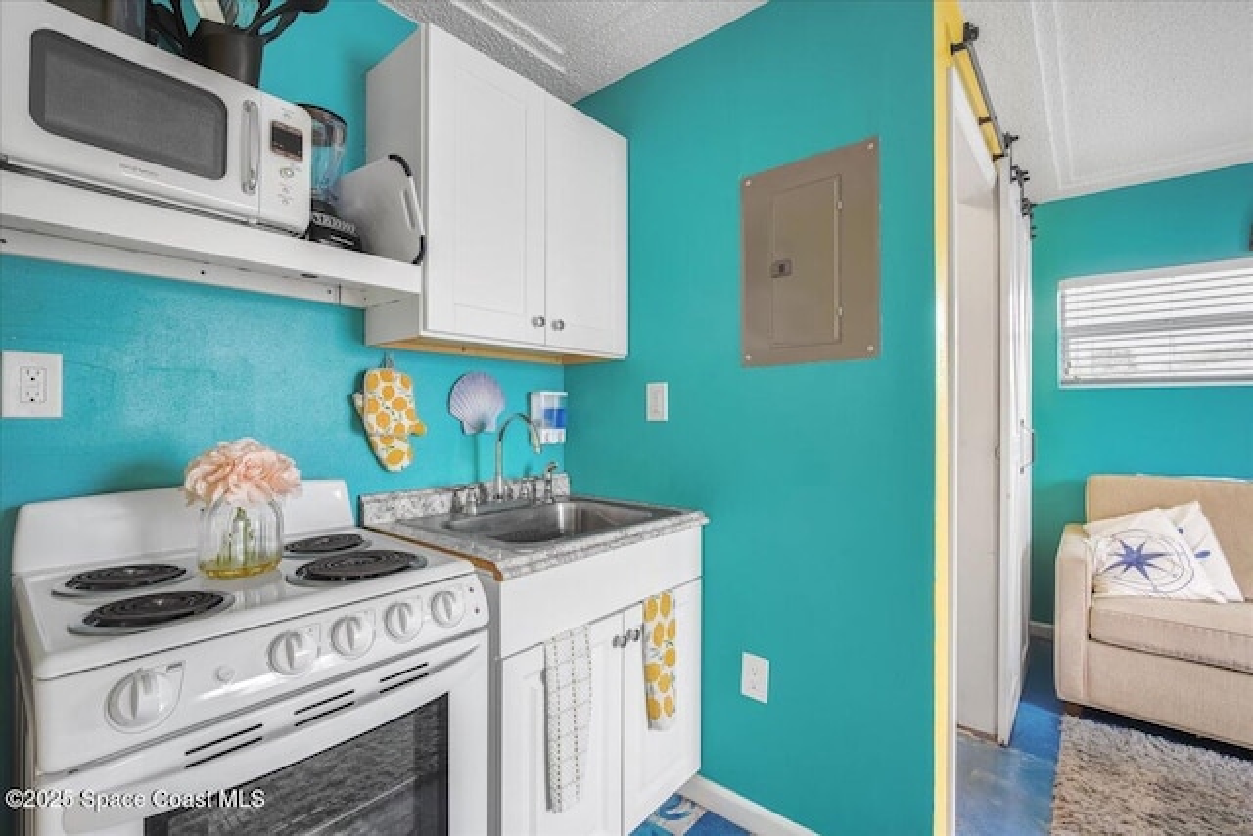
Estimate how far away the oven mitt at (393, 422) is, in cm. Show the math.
Edge pixels: (370, 368), (409, 466)
Real size ≈ 31.3 cm
Size in the image = √((409 − 370)² + (466 − 368)²) = 105 px
Focal length ≈ 540 px
Depth = focal length × real size / size in the image = 540 × 31.3 / 105 = 161.0 cm
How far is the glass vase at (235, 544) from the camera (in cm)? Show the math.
Edge pixels: (198, 539), (282, 539)
Real size ≈ 17.1 cm
Size in the image = 282 − 198 = 84 px
Depth = focal length × real size / size in the image = 540 × 17.1 / 84 = 109.9 cm
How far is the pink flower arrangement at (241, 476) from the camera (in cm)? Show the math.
Edge pixels: (183, 479), (299, 471)
Real size ≈ 22.6 cm
Size in the image = √((299 − 183)² + (479 − 471)²) = 116 px
Depth = focal length × real size / size in the image = 540 × 22.6 / 116 = 105.2 cm
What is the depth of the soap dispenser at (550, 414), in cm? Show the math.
Edge pixels: (548, 390), (548, 445)
Real size ≈ 21.6 cm
Size in the image = 445 − 390 = 55 px
Depth = focal length × real size / size in the image = 540 × 21.6 / 55 = 212.1 cm
